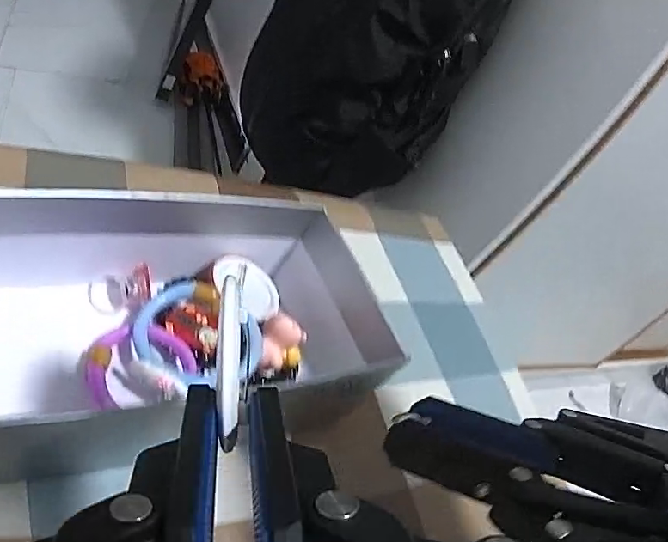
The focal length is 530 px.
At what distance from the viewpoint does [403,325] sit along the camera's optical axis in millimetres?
354

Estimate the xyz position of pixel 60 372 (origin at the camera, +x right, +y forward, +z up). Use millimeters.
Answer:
(-117, 204, -45)

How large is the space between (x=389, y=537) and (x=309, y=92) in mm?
541

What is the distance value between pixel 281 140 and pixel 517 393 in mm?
390

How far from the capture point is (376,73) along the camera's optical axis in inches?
20.16

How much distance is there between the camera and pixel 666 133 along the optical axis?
19.19 inches

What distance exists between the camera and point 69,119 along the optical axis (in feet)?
3.04

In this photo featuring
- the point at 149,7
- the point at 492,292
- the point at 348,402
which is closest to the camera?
the point at 348,402

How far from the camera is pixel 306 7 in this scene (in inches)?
22.72

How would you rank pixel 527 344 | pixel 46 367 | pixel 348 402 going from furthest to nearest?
pixel 527 344 > pixel 348 402 > pixel 46 367

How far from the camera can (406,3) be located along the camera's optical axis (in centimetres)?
46.3

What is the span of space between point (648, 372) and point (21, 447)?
1.84m

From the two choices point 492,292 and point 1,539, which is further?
point 492,292

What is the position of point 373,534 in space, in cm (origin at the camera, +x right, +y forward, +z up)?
(0.7, 7.3, -3.9)

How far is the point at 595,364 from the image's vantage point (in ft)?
3.97

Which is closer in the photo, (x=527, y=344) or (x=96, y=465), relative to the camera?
(x=96, y=465)

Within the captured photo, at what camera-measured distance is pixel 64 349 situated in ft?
0.70

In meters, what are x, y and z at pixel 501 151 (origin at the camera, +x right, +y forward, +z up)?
(0.184, 0.543, 0.126)

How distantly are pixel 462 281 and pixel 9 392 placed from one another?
0.34m

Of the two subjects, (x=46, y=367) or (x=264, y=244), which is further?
(x=264, y=244)

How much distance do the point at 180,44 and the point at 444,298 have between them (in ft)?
2.86

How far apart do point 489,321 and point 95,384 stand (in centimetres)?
31.0

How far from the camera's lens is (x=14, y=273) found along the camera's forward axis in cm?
20.6
